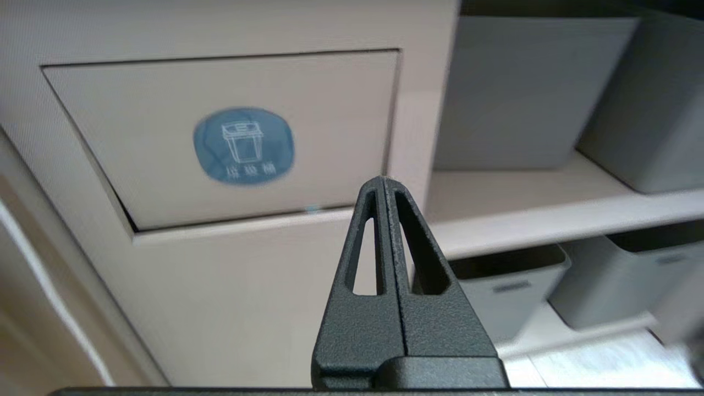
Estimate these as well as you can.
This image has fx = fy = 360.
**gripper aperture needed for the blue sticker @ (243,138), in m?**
0.099 m.

